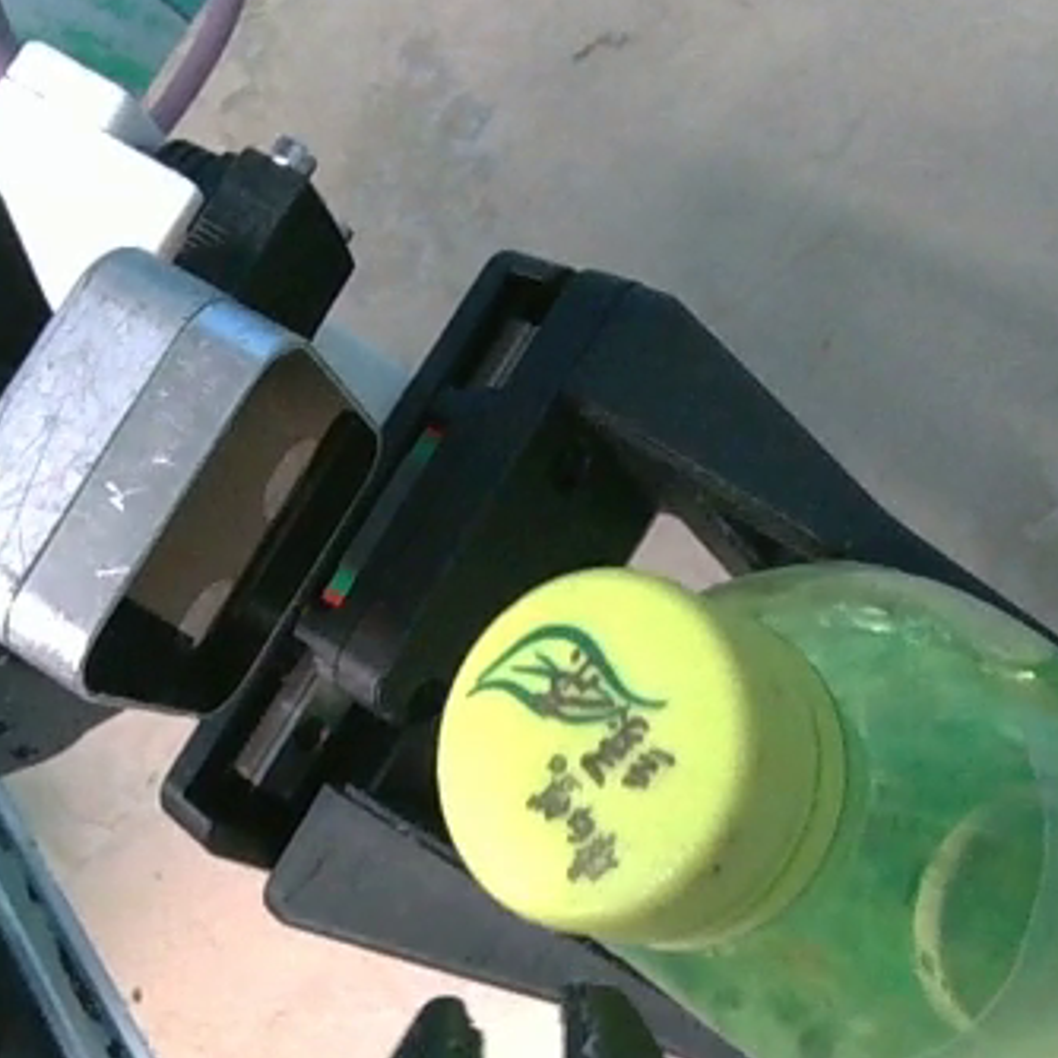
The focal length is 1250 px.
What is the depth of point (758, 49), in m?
0.396
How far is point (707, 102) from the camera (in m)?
0.402
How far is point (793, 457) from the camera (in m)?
0.161
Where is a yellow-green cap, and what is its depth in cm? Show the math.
Pixel: (641, 749)
Edges: (448, 700), (830, 827)
Size in the image = sqrt((830 - 448)**2 + (827 - 700)**2) = 403 px
Physical size ~ 3.3 cm
Distance = focal length * physical size / size in the image = 1250 * 3.3 / 403 = 10.2 cm
